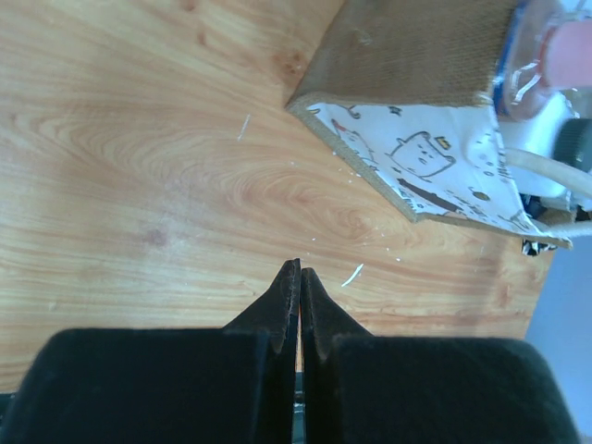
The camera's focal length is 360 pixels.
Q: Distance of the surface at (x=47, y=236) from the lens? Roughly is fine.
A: 0.22 meters
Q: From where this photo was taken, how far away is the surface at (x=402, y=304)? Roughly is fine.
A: 0.45 meters
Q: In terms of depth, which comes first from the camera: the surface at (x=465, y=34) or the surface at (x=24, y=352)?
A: the surface at (x=465, y=34)
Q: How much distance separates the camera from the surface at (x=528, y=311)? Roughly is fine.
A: 0.71 meters
